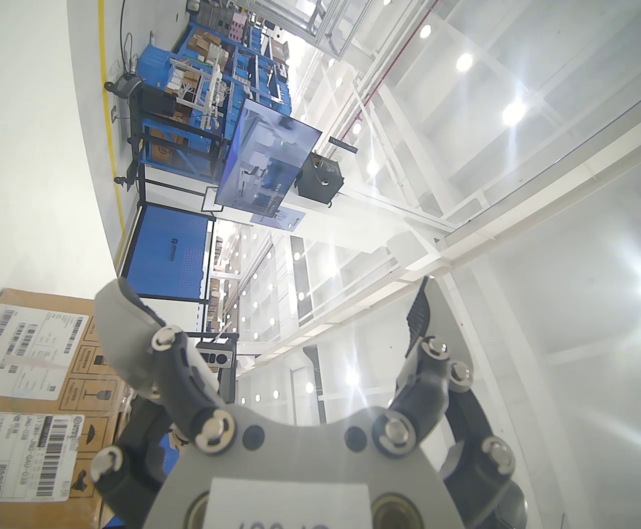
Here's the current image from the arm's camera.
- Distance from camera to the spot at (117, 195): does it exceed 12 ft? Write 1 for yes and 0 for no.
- 0
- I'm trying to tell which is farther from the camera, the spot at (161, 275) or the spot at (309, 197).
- Of the spot at (161, 275) and the spot at (309, 197), the more distant from the viewpoint is the spot at (309, 197).
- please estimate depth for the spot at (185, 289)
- The distance from the camera to the spot at (185, 289) is 11.1 ft.
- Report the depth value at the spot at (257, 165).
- The z-distance from the camera to the spot at (257, 165) is 9.0 ft.
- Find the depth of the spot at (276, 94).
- In this image, the depth of the spot at (276, 94) is roughly 15.0 ft.
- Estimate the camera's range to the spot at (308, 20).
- The spot at (308, 20) has a depth from the camera of 9.4 ft.
